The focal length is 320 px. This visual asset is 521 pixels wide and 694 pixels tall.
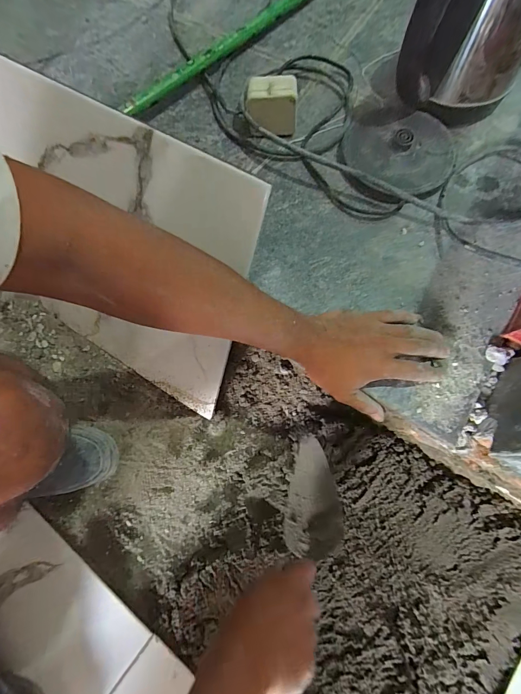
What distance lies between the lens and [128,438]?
1.802ft

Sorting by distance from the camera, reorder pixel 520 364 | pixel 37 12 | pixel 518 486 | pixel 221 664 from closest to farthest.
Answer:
pixel 221 664, pixel 520 364, pixel 518 486, pixel 37 12

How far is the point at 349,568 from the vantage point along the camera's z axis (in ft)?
1.522

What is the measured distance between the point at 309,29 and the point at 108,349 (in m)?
0.645

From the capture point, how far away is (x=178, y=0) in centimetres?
55.3

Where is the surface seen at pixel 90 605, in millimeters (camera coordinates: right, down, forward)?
(-245, 373, 462)

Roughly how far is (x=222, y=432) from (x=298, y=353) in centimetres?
28.9

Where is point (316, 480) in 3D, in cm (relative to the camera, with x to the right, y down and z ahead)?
(8.2, 19.7, 47.3)

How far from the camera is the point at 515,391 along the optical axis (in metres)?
0.325

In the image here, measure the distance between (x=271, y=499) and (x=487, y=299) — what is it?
1.357ft

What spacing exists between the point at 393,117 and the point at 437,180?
11.8cm

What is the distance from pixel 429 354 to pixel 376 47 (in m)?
0.512

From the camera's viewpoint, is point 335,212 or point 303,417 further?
point 303,417

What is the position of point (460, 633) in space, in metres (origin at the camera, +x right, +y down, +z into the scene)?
(0.274, 0.393, 0.439)

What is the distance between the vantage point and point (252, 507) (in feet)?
1.666

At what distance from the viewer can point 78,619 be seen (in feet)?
1.495

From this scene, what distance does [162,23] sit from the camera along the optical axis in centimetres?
54.6

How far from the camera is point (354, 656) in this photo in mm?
436

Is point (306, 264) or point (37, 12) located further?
point (37, 12)

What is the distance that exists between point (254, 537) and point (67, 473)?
30.2 cm

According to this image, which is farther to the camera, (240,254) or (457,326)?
(457,326)

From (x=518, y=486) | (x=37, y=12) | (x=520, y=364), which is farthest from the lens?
(x=37, y=12)

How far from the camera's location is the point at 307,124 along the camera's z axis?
1.538 ft
